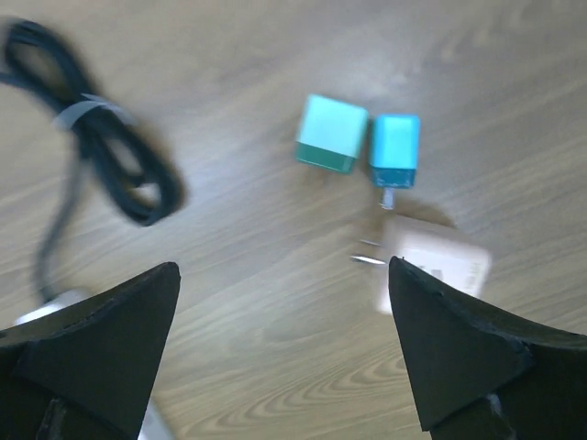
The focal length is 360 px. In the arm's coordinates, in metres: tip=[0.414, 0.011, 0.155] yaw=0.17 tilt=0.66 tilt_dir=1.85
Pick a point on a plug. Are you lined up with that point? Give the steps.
Plug: pixel (396, 132)
Spot straight below the gripper: (302, 212)
Offset right in the picture ≈ 0.058 m
Offset up in the picture ≈ 0.056 m
Picture right, in the arm's axes = (cos(yaw), sin(yaw)) = (cos(0.17), sin(0.17)) = (0.986, 0.169)
Picture up, in the arm's axes = (-sin(yaw), cos(yaw)) = (-0.169, 0.986)
Move = offset right · picture right + offset up · picture up = 0.058 · (0.986, 0.169) + 0.056 · (-0.169, 0.986) = (0.048, 0.065) m
New position = tip + move = (0.414, 0.011) + (0.048, 0.065) = (0.462, 0.076) m
Length of the move = √(0.048² + 0.065²) = 0.081 m
Lined up (within 0.02 m)? 0.081 ≥ 0.02, so no
